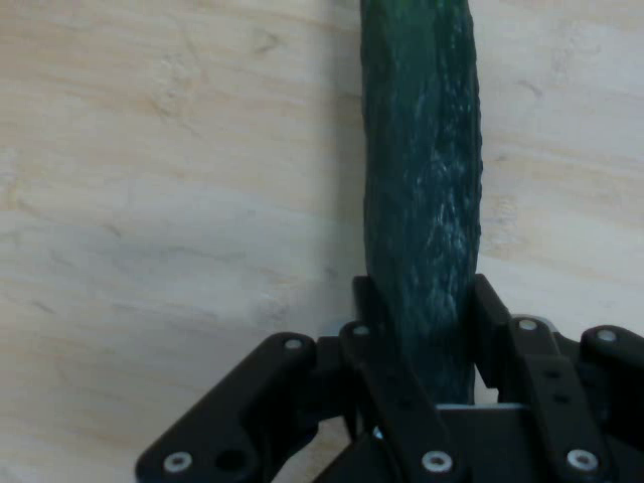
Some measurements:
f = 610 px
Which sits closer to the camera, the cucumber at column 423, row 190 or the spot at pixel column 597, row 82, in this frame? The cucumber at column 423, row 190.
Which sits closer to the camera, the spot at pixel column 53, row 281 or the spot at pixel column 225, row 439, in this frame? The spot at pixel column 225, row 439.
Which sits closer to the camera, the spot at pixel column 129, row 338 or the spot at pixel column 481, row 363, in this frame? The spot at pixel column 481, row 363.
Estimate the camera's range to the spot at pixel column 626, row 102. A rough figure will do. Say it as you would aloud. Twenty-three centimetres.
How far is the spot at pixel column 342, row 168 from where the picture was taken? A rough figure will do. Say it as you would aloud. Twenty-three centimetres.
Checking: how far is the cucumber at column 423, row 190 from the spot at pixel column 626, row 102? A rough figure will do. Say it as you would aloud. Eleven centimetres.
